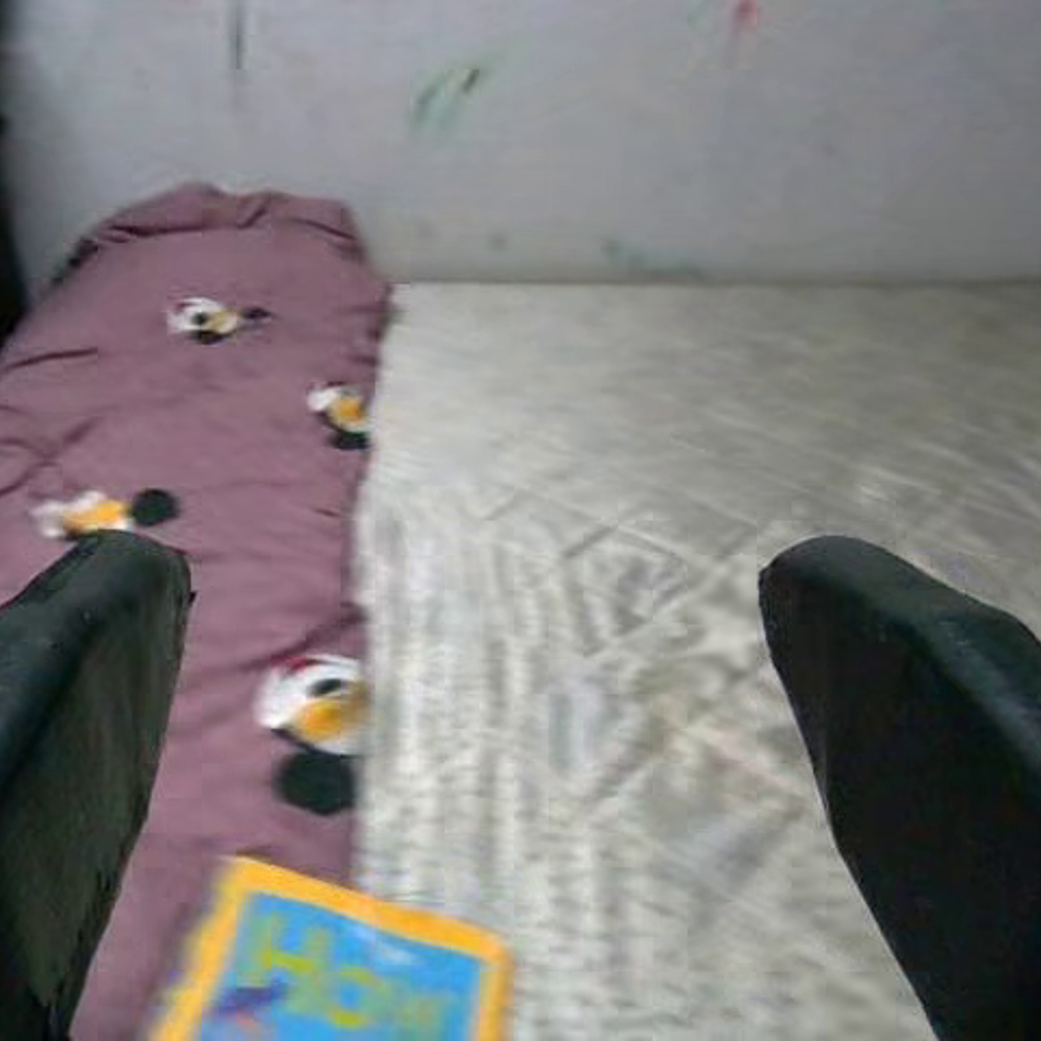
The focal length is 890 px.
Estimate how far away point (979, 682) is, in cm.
6.8
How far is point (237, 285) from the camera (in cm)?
120.7
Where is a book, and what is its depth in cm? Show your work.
Pixel: (335, 979)
Edges: (187, 950), (508, 950)
Size in pixels = 508 - 187 = 321 px
True size ~ 16.7 cm
Depth = focal length * true size / size in pixels = 890 * 16.7 / 321 = 46.3 cm
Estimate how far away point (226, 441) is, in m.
0.910
